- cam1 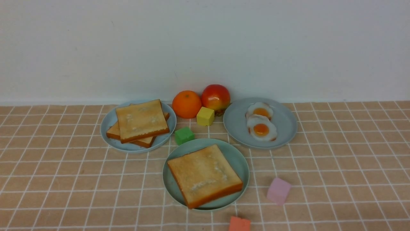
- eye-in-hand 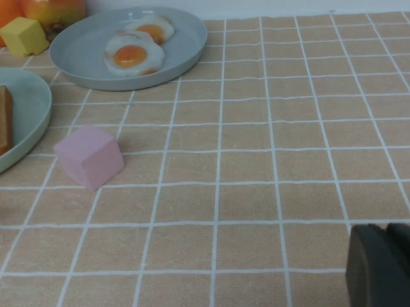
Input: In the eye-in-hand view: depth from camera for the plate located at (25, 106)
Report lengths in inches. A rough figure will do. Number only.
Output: 16
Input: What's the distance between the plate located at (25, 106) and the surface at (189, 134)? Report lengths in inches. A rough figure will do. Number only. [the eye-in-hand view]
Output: 7
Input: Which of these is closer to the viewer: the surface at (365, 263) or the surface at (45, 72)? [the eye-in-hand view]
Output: surface at (365, 263)
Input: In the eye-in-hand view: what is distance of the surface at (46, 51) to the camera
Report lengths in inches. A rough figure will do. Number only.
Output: 20
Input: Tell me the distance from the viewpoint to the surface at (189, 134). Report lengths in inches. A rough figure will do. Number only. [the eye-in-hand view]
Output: 14
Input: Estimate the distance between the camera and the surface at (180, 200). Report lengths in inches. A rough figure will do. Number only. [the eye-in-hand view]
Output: 12
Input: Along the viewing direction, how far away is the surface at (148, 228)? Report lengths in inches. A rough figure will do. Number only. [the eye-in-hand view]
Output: 11
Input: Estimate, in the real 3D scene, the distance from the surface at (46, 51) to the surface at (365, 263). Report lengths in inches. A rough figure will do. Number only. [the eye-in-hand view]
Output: 20
